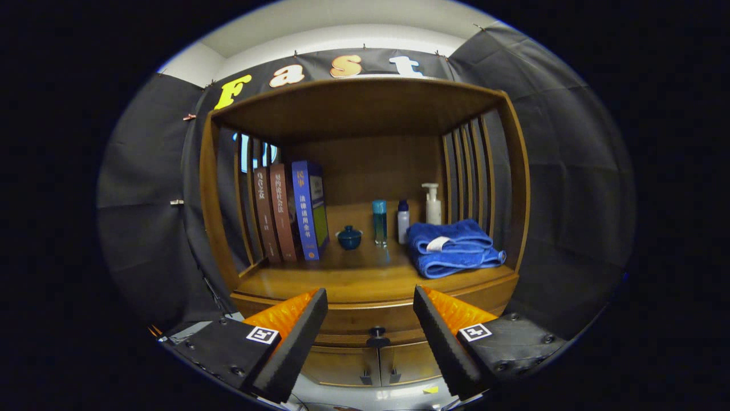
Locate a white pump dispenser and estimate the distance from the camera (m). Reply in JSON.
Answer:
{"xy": [432, 202], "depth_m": 0.486}

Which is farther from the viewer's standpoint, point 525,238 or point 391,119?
point 391,119

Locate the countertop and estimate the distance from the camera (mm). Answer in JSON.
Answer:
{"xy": [342, 282], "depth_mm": 314}

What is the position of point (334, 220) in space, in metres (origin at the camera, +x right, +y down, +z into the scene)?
(-0.109, 0.025, 0.588)

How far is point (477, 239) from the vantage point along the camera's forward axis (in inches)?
12.50

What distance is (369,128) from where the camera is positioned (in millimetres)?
451

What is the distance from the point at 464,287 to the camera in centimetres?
24.9

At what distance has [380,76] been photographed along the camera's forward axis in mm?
202

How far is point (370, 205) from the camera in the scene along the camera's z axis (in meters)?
0.580

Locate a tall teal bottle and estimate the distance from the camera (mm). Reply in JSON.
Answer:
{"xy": [379, 222], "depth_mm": 492}

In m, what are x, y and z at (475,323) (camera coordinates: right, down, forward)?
(0.059, 0.069, 0.072)

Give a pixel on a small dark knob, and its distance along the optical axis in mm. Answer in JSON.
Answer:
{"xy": [376, 331], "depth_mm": 237}

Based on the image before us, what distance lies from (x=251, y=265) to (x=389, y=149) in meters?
0.530

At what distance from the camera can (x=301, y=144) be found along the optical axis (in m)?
0.536

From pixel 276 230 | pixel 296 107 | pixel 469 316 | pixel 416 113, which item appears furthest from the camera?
pixel 276 230

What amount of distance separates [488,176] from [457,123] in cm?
18.6

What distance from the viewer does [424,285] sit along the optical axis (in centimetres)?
27.9

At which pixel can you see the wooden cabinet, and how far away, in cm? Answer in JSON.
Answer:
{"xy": [513, 171], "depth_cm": 24.9}

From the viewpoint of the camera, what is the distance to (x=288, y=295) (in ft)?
0.862

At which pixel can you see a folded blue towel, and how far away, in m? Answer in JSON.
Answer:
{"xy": [453, 249], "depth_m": 0.303}

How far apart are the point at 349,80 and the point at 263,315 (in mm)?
320

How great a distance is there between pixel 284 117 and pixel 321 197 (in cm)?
28.6

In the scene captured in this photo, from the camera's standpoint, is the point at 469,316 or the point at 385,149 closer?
the point at 469,316
